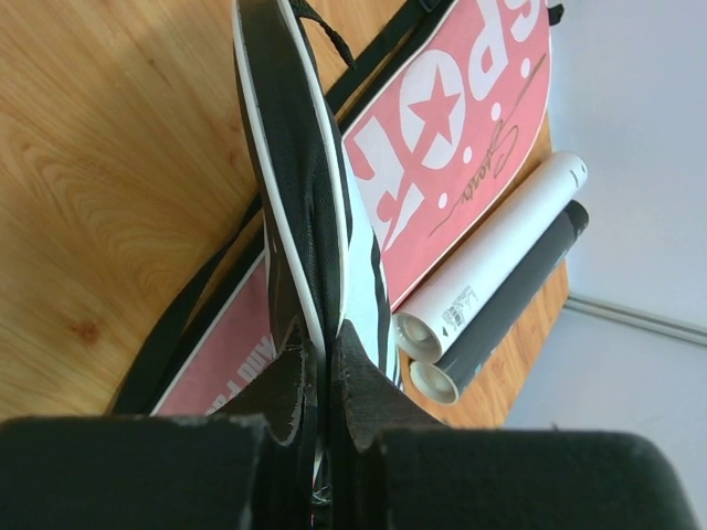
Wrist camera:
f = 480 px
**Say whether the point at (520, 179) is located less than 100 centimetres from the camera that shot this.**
yes

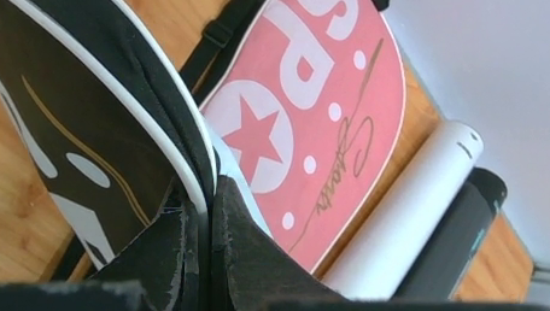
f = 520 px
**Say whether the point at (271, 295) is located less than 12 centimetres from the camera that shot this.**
yes

